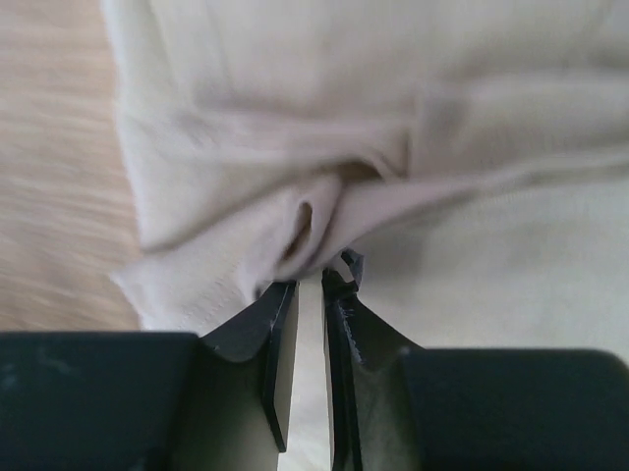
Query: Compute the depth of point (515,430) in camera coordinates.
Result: 3cm
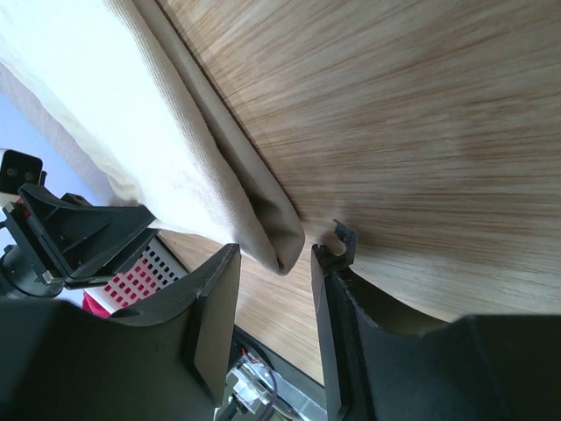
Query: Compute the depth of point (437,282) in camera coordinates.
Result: 11cm
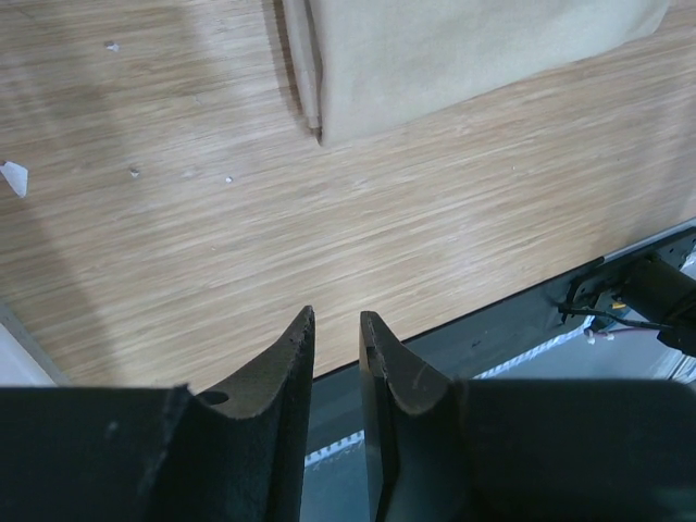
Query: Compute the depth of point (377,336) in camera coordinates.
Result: 11cm
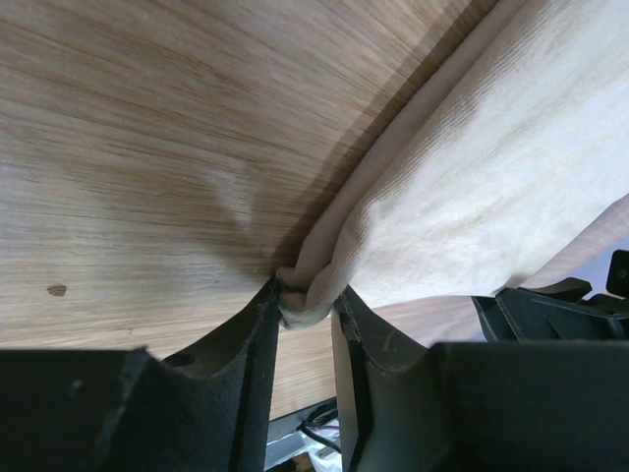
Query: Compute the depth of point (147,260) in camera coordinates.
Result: 10cm
